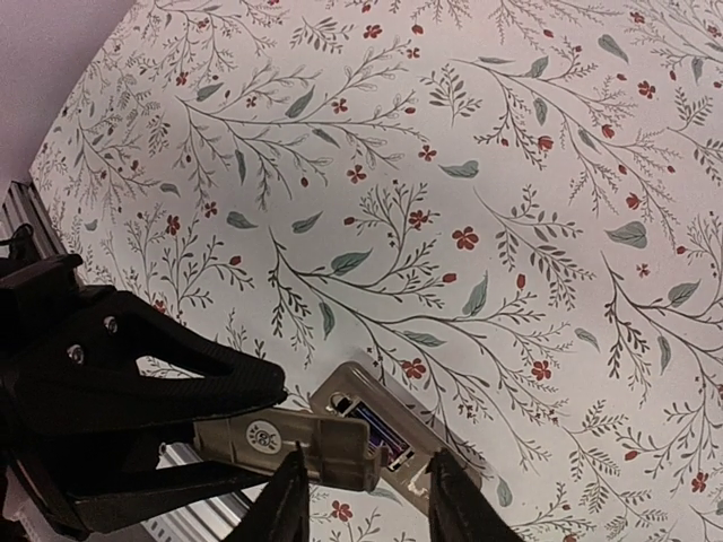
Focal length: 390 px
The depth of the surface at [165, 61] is 14.1 in.
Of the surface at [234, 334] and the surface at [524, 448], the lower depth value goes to the surface at [524, 448].
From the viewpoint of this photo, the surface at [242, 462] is 3.9 in away.
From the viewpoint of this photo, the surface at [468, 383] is 9.7 in away.
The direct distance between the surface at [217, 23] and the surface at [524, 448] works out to 19.3 in.
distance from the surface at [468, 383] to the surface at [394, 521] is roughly 4.9 in
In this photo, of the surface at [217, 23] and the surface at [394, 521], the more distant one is the surface at [217, 23].
